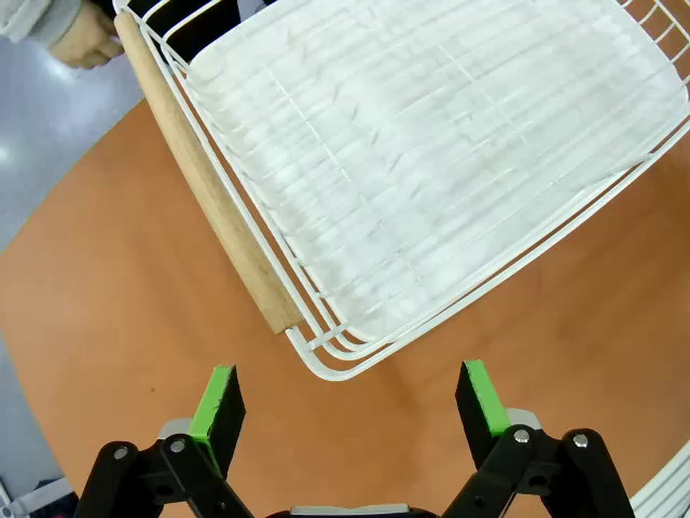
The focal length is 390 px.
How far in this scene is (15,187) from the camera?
1355mm

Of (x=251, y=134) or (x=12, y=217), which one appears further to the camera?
(x=12, y=217)

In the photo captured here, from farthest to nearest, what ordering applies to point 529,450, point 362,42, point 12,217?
point 12,217 > point 362,42 > point 529,450

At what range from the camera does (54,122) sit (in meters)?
1.37

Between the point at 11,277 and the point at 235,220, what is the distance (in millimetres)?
399

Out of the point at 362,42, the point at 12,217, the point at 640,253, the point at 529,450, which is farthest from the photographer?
the point at 12,217

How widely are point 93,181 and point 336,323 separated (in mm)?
294

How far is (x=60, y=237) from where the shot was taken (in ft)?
1.13

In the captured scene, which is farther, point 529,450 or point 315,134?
point 315,134

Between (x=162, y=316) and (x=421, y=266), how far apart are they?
0.22 metres

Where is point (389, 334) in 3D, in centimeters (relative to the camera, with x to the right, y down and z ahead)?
(3.2, 4.9, 27.2)

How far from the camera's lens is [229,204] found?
0.18 m

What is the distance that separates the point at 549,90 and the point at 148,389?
0.45m

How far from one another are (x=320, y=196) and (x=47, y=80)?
2.07m

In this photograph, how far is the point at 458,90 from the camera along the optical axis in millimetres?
303

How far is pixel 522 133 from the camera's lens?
0.29 m

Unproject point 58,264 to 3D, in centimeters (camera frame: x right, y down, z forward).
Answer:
(-30.6, 0.0, 34.1)

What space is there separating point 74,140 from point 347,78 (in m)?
1.58

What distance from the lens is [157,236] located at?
1.070 ft

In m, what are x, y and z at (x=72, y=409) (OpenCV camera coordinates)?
(-0.284, 0.151, 0.319)

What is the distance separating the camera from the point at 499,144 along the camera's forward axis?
29.4 centimetres

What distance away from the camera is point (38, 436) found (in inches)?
48.48

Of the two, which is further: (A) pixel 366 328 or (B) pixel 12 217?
(B) pixel 12 217
